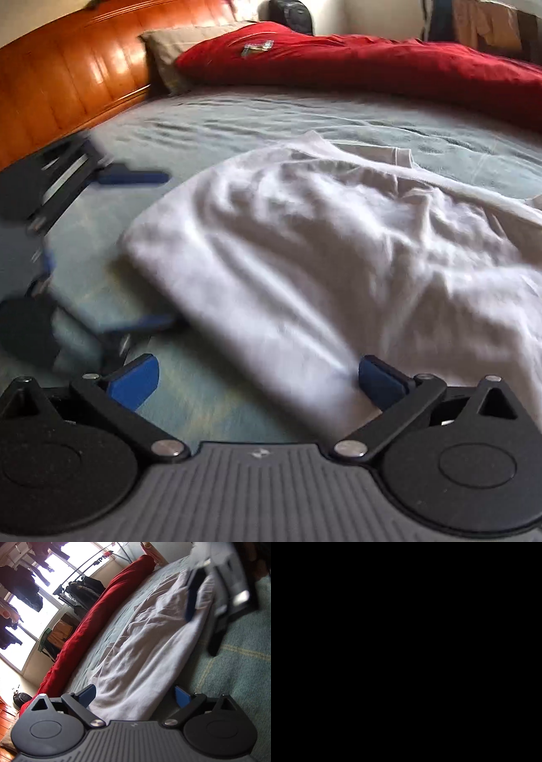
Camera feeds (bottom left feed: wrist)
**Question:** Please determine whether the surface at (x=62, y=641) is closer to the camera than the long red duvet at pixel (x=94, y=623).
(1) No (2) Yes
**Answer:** (1) No

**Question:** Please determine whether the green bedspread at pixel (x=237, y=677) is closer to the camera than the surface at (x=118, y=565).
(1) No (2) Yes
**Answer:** (2) Yes

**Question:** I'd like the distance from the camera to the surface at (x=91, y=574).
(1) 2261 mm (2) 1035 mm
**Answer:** (1) 2261 mm

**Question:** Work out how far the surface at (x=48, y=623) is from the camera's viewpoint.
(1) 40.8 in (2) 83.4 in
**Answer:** (2) 83.4 in

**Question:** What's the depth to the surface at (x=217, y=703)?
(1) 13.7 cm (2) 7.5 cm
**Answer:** (2) 7.5 cm

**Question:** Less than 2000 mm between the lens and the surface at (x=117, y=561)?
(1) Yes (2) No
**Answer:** (2) No

